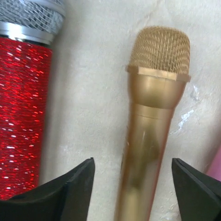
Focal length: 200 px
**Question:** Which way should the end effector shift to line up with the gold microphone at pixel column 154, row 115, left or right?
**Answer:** right

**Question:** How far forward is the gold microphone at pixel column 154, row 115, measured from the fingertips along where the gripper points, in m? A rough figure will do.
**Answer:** around 0.02 m

